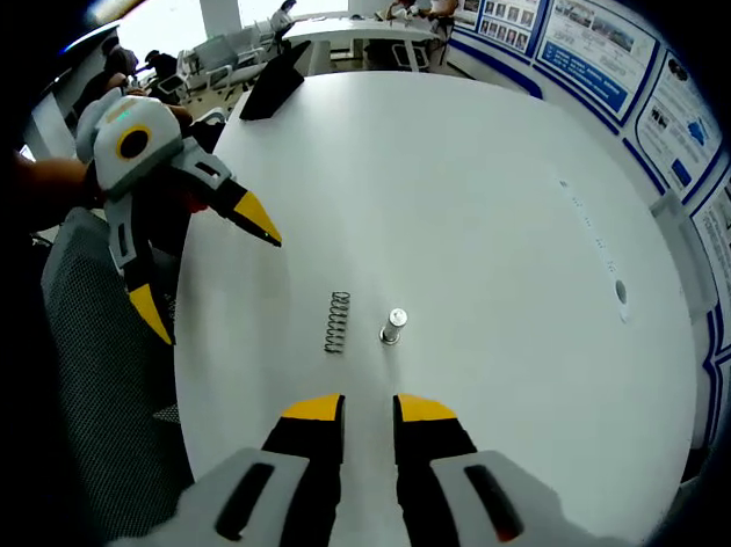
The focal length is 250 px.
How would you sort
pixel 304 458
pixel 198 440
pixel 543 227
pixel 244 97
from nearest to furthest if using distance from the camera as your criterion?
pixel 304 458 → pixel 198 440 → pixel 543 227 → pixel 244 97

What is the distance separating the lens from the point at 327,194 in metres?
0.268

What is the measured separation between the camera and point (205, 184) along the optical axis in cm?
15.6

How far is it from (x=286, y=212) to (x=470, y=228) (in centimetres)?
20.5

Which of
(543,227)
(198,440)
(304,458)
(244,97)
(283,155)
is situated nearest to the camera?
(304,458)

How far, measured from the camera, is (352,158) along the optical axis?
29.8cm

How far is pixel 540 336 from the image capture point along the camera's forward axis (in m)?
0.198

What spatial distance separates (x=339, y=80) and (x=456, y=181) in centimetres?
41.2

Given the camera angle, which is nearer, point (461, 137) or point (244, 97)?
point (461, 137)

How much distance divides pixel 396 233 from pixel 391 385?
0.146 meters

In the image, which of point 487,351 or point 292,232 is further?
point 292,232

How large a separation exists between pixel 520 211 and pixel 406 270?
18.8cm

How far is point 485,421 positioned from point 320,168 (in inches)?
13.03

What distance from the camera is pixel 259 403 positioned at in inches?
6.75

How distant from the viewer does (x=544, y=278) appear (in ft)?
0.743

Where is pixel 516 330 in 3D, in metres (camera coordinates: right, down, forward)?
(0.147, 0.055, 0.201)

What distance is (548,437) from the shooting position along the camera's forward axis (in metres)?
0.150

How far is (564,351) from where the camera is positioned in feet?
0.620

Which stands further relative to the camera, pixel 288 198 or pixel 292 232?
pixel 288 198

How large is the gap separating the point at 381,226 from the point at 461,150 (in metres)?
0.203

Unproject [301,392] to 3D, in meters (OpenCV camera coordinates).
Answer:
(-0.053, 0.096, 0.178)

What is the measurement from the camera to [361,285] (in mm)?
220

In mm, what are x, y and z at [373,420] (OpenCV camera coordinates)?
(6, 116, 169)
